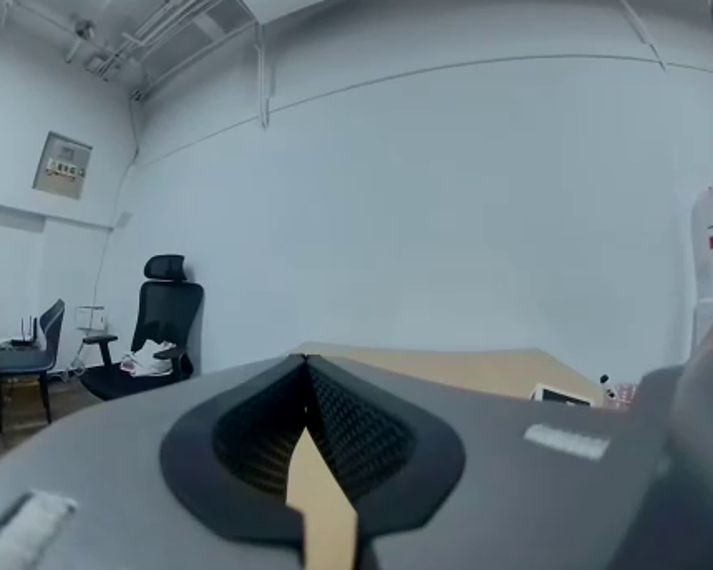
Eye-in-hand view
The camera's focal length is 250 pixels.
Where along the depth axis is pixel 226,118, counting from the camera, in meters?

roughly 1.340 m

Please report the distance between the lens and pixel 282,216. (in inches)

roughly 48.4 in

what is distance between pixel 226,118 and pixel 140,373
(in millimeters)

roughly 1768 mm

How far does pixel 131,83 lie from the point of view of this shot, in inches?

roughly 51.6 in

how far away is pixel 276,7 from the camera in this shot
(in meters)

roughly 0.931 m

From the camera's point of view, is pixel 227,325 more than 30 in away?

yes

